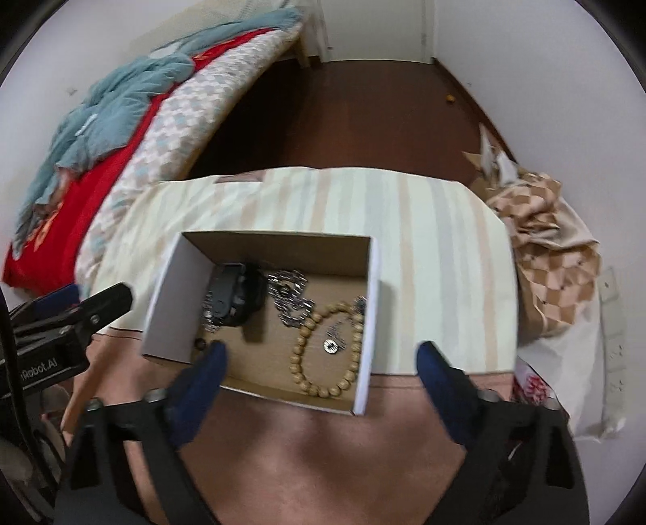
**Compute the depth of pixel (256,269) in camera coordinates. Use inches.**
9.2

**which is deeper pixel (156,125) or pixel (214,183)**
pixel (156,125)

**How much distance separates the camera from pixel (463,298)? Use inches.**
8.3

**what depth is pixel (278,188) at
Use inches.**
11.5

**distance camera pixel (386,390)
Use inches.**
7.5

